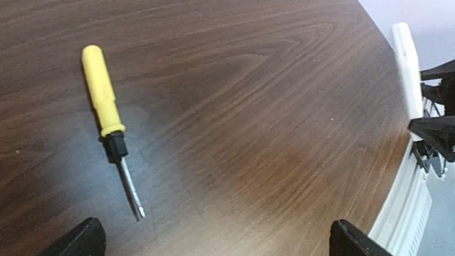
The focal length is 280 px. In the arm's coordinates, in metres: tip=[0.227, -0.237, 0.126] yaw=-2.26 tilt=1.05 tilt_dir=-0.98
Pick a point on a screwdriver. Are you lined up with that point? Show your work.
Screwdriver: pixel (94, 63)
Where the gripper would land if it went straight down: (144, 239)
Gap right in the image: about -0.063 m
Gap up in the image: about 0.128 m
Image right, in the arm's axes = (cos(yaw), sin(yaw)) = (cos(-2.26), sin(-2.26)) = (-0.636, -0.772)
Image up, in the arm's axes = (-sin(yaw), cos(yaw)) = (0.772, -0.636)
Move = gap right * image right + gap up * image up = -0.063 * (-0.636, -0.772) + 0.128 * (0.772, -0.636) = (0.139, -0.033) m
Goal = tip + move = (0.227, -0.237) + (0.139, -0.033) = (0.366, -0.270) m
Distance to move = sqrt(0.139^2 + (-0.033)^2) = 0.143 m
Lined up (within 0.02 m)? 0.143 >= 0.02, so no
